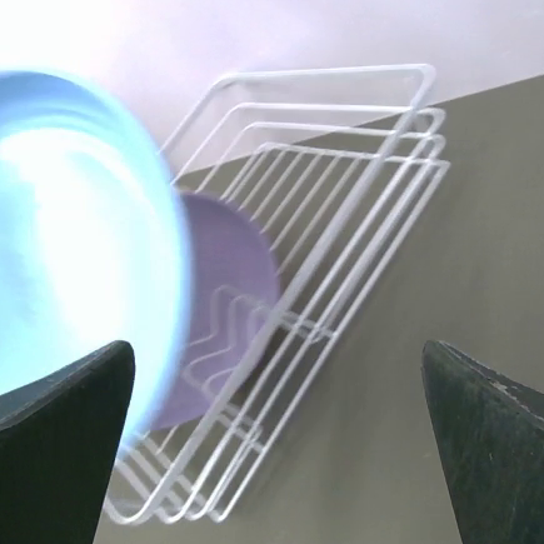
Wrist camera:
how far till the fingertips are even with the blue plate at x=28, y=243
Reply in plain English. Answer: Roughly 4.0 inches.
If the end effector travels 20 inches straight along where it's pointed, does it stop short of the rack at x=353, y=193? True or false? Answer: false
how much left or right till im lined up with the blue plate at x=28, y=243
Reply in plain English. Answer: For the blue plate at x=28, y=243: 5.3 inches to the left.
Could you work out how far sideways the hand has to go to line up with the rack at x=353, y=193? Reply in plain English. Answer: About 2.8 inches to the right, I think.
